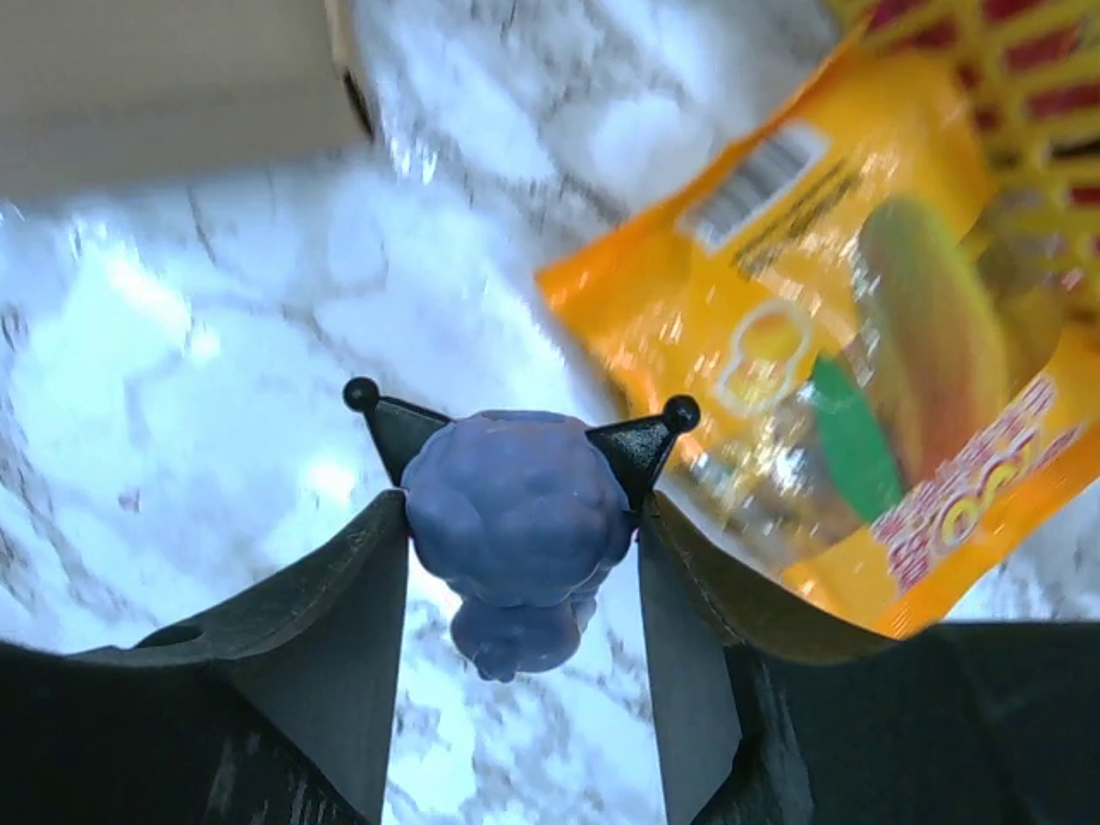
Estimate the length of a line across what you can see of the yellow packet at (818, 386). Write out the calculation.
Real size: about 12.4 cm
Edge pixels: (684, 487), (1010, 243)
Size in pixels = sqrt((1010 - 684)^2 + (487 - 243)^2) = 407 px
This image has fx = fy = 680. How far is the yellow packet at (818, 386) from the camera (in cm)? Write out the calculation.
Distance = focal length * real size / size in pixels = 680 * 12.4 / 407 = 20.7 cm
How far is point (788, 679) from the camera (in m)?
0.046
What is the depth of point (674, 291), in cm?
19.6
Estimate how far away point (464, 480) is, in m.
0.132
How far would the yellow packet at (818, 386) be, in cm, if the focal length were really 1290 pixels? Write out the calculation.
Distance = focal length * real size / size in pixels = 1290 * 12.4 / 407 = 39.3 cm
